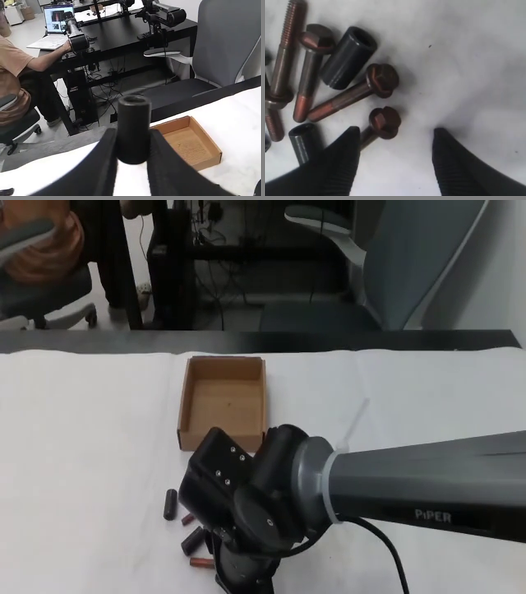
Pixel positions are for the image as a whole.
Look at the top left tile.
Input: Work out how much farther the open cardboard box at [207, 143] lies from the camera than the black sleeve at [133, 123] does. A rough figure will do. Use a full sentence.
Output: The depth of the open cardboard box at [207, 143] minus the depth of the black sleeve at [133, 123] comes out to 0.44 m.
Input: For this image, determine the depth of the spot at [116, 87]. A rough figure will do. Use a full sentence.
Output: Measured from the camera, the spot at [116, 87] is 2.28 m away.
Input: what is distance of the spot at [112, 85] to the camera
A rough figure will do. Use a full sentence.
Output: The range from the camera to the spot at [112, 85] is 2.34 m.
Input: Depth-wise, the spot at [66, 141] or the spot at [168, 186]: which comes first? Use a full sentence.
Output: The nearer to the camera, of the spot at [66, 141] and the spot at [168, 186], is the spot at [168, 186].
